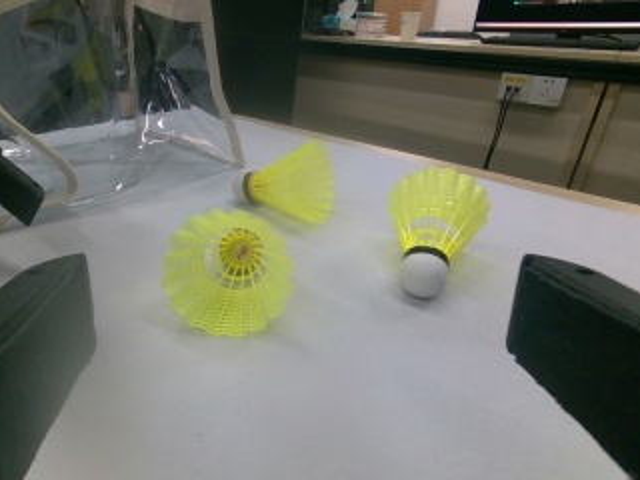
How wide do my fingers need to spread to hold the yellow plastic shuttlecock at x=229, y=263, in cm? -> approximately 6.4 centimetres
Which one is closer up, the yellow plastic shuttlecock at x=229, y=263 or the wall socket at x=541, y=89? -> the yellow plastic shuttlecock
